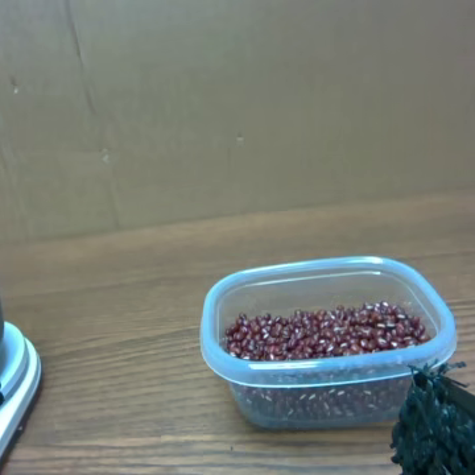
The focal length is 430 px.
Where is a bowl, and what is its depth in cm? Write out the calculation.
Location: (342, 391)
Edges: (203, 358), (455, 328)
Size in the image = √((455 − 203)² + (358 − 328)²) = 254 px
Physical size ≈ 15.3 cm
Distance = focal length × physical size ÷ size in the image = 430 × 15.3 ÷ 254 = 25.9 cm
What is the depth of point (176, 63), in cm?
55.2
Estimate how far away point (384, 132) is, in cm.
57.8
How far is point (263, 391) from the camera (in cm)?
26.6
